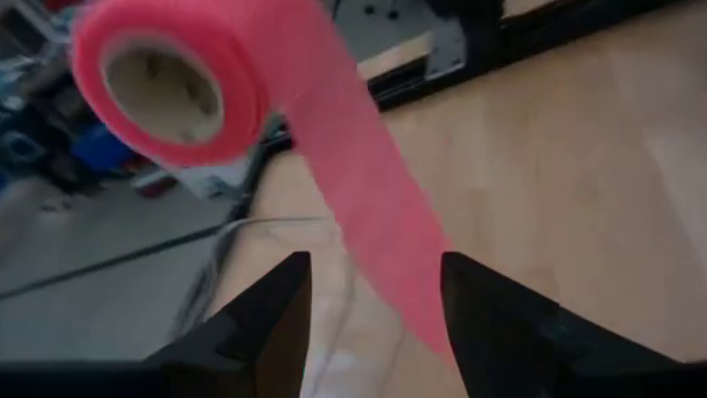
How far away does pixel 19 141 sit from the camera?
3352 mm

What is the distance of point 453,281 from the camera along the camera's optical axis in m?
0.098

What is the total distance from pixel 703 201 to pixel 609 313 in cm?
10.5

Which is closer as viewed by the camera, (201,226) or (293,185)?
(293,185)

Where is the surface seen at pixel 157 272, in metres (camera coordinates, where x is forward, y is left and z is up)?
(2.301, 1.038, -0.391)

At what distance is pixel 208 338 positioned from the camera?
0.064 metres

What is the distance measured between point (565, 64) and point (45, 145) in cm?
395.0

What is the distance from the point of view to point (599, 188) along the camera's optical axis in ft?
1.179

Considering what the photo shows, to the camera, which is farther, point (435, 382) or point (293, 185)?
point (293, 185)

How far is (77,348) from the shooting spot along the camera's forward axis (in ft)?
7.294

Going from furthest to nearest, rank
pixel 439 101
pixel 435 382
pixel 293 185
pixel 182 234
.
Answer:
pixel 182 234, pixel 293 185, pixel 439 101, pixel 435 382

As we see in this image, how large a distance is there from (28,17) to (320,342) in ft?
15.838

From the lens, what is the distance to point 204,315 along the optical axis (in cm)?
52.0

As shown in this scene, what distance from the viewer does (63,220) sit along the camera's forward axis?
3792 mm

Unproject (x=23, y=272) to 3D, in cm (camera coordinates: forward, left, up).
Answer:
(346.0, 267.6, -59.9)

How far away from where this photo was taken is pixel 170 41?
93mm

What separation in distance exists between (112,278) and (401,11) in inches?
95.06
